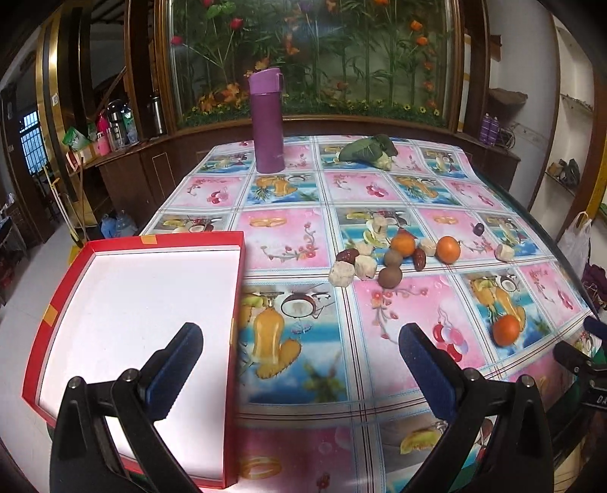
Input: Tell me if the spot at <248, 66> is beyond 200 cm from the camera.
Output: No.
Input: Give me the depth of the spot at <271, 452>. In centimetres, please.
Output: 12.5
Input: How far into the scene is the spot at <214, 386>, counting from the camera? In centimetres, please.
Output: 16.0
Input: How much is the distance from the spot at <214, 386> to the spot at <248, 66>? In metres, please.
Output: 1.442
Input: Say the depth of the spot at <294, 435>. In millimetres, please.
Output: 136
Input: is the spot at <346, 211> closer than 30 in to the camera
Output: Yes.
